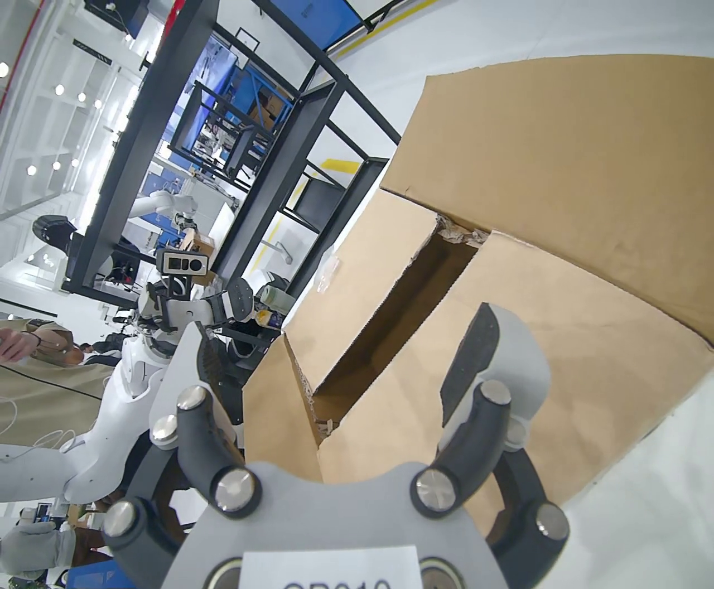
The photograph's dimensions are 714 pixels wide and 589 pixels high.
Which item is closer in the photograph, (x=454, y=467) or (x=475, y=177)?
(x=454, y=467)

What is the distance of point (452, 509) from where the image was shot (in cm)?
5.2

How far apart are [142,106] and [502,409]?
78.9 cm

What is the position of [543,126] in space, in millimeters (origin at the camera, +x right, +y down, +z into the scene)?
(123, -102, 165)

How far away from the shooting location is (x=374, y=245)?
0.288 metres

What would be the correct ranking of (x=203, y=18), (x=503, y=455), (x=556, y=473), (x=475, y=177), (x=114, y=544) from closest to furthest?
(x=114, y=544) < (x=503, y=455) < (x=556, y=473) < (x=475, y=177) < (x=203, y=18)

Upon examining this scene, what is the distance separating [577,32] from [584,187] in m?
1.635

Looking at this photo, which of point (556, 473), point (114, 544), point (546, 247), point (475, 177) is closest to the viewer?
point (114, 544)

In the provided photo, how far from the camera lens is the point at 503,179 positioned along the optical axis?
0.598 feet

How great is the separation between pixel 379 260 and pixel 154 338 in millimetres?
328

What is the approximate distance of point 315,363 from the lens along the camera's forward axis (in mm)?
300

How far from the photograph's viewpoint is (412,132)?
0.932 ft

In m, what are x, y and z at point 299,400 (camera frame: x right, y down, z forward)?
(-0.058, 0.128, 0.298)

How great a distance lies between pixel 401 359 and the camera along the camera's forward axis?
0.697 feet

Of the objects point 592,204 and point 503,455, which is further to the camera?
point 592,204

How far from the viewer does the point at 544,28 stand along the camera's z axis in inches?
46.28

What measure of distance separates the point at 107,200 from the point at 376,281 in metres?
0.659

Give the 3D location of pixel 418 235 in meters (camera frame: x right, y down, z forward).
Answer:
(0.059, -0.045, 0.241)

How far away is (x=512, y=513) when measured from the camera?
0.062 m

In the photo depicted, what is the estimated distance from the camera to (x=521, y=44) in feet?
4.094

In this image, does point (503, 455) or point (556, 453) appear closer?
point (503, 455)

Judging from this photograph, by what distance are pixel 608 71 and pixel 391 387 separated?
24.3cm

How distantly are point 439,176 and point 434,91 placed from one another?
108mm
